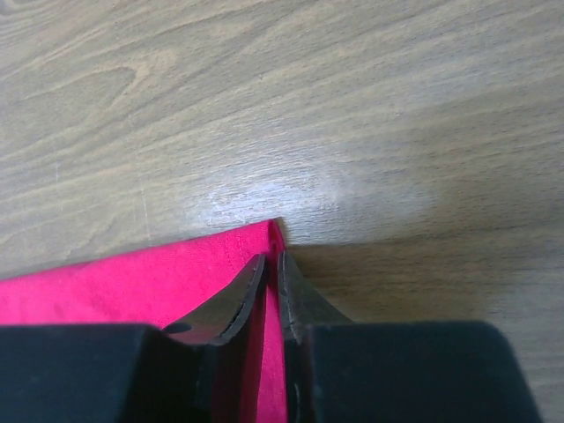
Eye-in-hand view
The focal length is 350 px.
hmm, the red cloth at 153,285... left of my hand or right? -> left
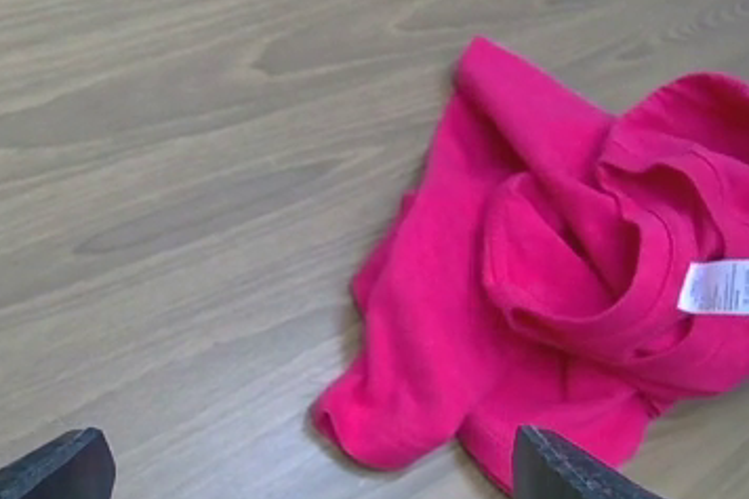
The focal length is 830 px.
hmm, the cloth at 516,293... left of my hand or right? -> right
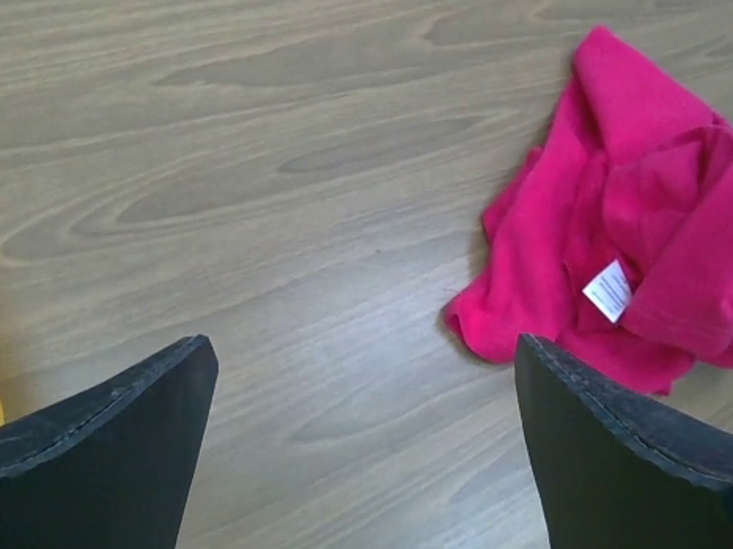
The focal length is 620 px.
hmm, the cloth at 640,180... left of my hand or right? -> right
